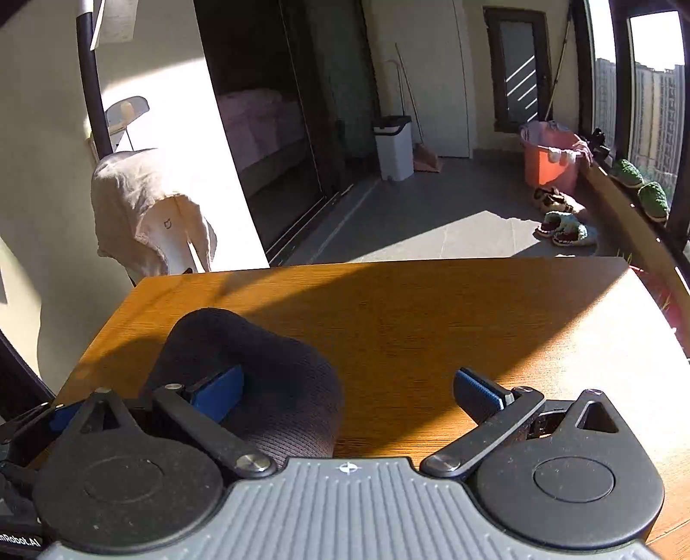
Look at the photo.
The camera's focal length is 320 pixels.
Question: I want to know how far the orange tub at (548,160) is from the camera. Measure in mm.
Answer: 1381 mm

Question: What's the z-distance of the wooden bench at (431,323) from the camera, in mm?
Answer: 237 mm

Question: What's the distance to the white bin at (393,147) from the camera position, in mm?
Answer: 1754 mm

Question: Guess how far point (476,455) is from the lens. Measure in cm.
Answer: 5.9 cm

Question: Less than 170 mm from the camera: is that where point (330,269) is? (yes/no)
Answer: no

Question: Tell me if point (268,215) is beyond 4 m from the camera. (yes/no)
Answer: no

